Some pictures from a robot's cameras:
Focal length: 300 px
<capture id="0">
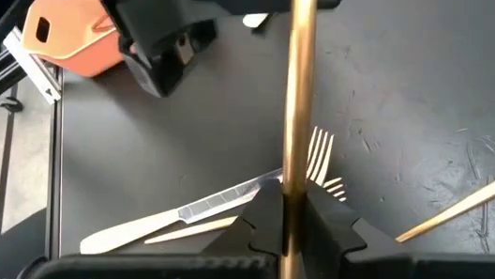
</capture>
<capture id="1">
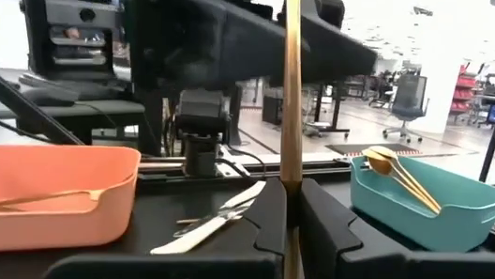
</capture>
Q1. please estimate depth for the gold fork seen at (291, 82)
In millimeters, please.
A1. 106 millimetres

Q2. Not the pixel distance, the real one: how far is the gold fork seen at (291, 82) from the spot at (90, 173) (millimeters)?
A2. 421 millimetres

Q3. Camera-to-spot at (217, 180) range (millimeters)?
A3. 534 millimetres

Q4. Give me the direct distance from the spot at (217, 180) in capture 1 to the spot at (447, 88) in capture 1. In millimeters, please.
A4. 5105 millimetres

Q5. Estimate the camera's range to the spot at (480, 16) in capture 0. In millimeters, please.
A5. 226 millimetres

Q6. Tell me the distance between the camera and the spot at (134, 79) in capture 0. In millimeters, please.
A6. 394 millimetres

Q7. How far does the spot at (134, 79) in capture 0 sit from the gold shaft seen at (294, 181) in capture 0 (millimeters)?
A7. 353 millimetres

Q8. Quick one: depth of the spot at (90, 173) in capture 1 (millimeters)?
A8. 445 millimetres

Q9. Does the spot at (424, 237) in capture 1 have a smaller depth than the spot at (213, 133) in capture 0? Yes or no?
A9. No

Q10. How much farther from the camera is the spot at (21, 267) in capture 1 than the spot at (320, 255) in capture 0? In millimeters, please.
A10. 232 millimetres

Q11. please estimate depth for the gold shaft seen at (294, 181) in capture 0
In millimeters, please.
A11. 92 millimetres

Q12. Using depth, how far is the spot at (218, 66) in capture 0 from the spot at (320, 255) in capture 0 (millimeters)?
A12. 281 millimetres

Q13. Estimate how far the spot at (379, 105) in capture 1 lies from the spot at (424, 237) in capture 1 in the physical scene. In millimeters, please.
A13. 4996 millimetres

